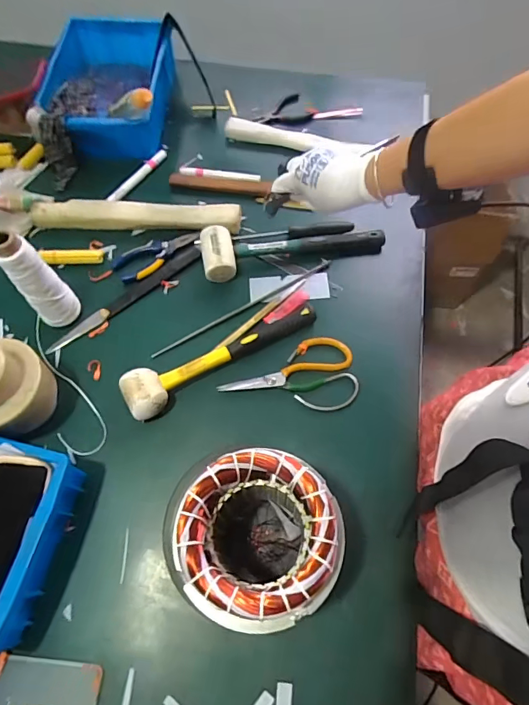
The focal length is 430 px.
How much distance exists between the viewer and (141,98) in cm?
62.6

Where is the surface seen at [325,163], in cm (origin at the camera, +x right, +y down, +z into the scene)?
(7.3, -22.5, 51.6)

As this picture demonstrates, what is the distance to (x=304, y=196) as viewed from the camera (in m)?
0.553

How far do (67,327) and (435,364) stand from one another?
1.196 m

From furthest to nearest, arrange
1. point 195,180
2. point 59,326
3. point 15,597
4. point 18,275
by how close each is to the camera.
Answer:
point 195,180 → point 59,326 → point 18,275 → point 15,597

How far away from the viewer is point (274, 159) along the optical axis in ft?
2.610

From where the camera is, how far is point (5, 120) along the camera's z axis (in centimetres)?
80.4

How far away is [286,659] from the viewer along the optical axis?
467mm

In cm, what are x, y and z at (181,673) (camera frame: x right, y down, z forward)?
(-8.7, 33.8, 45.6)

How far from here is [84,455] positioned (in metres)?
0.558

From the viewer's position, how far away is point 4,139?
0.793m

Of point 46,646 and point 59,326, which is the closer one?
point 46,646

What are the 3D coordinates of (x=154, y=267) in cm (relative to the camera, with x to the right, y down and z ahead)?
(-17.1, -13.2, 67.7)

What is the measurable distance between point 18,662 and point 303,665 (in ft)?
0.998

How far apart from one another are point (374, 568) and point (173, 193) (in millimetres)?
657

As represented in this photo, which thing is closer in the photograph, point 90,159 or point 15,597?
point 15,597

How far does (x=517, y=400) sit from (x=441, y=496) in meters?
0.093

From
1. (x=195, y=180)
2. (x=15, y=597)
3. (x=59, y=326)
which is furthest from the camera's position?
(x=195, y=180)

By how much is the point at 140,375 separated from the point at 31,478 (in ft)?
0.543

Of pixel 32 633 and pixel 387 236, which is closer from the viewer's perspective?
pixel 32 633

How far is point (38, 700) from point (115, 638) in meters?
0.088

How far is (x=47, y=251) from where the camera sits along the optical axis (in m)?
0.676

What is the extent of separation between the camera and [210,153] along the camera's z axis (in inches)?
31.93
